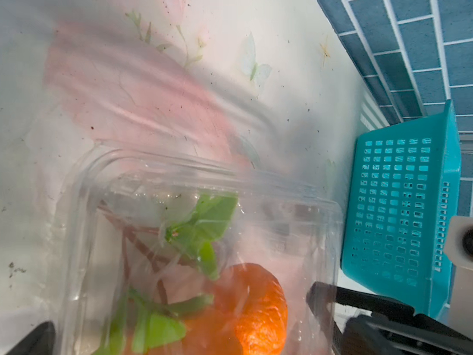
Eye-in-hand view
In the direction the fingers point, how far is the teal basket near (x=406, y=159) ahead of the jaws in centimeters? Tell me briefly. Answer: Something like 26.9 centimetres.
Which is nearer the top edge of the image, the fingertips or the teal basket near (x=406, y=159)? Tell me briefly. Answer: The teal basket near (x=406, y=159) is closer to the top edge than the fingertips.
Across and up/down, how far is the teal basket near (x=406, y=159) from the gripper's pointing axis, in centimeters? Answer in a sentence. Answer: Shift 26.5 centimetres to the right and 8.0 centimetres down.
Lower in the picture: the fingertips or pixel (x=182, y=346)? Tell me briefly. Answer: In the picture, pixel (x=182, y=346) appears lower than the fingertips.
